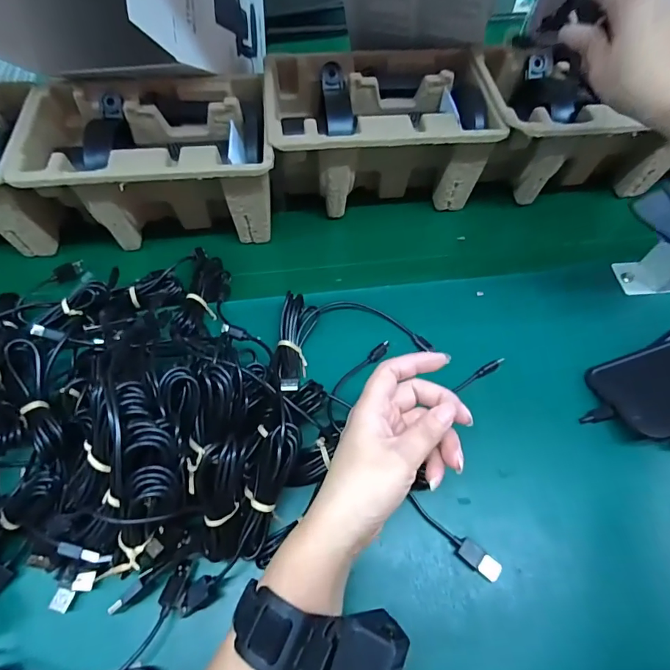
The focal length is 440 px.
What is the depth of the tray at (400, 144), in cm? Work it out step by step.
Edge pixels: (266, 133), (509, 133)
Physical span ≈ 26.3 cm
Apparent span = 509 − 266 = 243 px
Distance = focal length × physical span ÷ apparent span = 440 × 26.3 ÷ 243 = 47.6 cm
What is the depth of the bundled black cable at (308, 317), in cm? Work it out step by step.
Edge pixels: (281, 391), (431, 344)
Physical span ≈ 14.4 cm
Apparent span = √((431 − 281)² + (391 − 344)²) = 157 px
Distance = focal length × physical span ÷ apparent span = 440 × 14.4 ÷ 157 = 40.4 cm
